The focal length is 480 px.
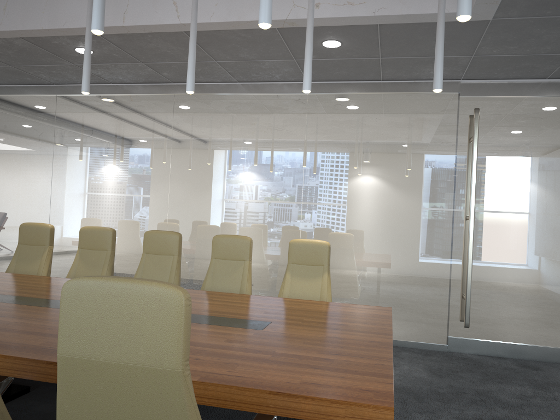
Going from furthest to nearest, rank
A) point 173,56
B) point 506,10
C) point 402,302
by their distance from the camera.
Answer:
point 402,302
point 173,56
point 506,10

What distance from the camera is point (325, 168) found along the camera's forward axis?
6.65 metres

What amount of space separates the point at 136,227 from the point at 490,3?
5438mm

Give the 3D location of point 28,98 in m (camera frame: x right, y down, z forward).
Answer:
(-4.01, -1.78, 7.73)

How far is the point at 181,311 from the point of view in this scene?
1464mm

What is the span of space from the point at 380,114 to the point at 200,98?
260 cm

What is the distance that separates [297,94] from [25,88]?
4406 mm

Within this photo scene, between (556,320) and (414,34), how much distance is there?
394 cm

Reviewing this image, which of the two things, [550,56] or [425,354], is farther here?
[425,354]

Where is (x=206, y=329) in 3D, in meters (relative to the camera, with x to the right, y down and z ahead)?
(-0.46, 0.75, 3.04)

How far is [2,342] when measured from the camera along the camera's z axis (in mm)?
2534

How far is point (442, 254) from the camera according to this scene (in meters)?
6.28

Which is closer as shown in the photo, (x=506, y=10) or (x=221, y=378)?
(x=221, y=378)

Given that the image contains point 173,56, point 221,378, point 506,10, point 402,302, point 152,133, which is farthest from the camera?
point 152,133

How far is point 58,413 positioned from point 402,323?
5373mm

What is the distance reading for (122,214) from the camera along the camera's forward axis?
24.0 feet

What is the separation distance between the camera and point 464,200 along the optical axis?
6273mm

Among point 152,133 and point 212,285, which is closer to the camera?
point 212,285

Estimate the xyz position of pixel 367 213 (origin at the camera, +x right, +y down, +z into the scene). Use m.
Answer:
(1.18, 0.04, 6.51)

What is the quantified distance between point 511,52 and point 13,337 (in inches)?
206

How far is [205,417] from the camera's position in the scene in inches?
152

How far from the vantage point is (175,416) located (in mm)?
1499

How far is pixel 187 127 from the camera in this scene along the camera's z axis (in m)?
7.12
